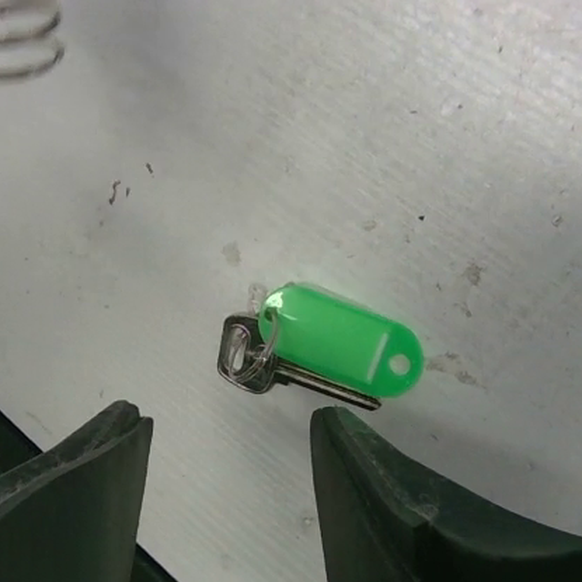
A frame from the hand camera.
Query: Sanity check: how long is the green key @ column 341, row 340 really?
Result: 5 cm
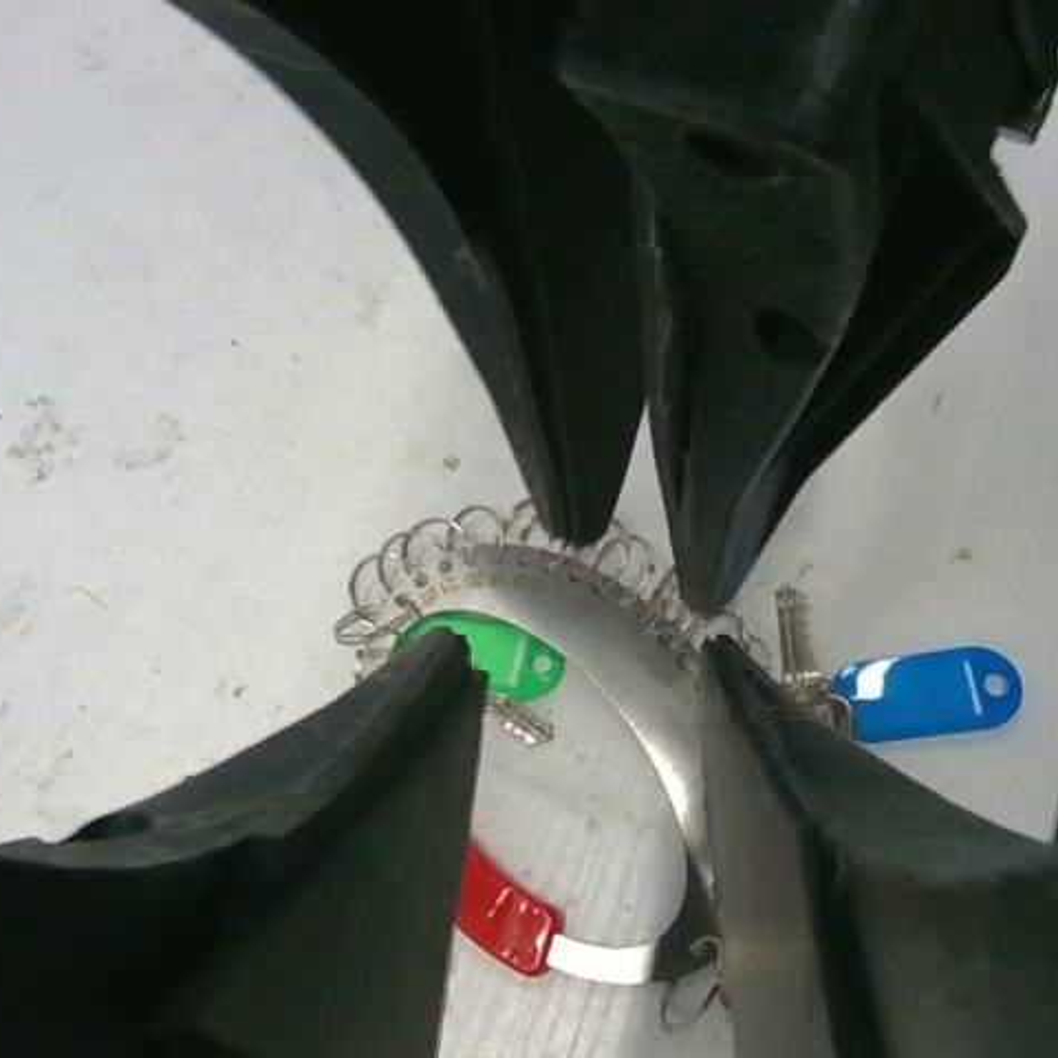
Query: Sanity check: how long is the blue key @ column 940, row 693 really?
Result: 4 cm
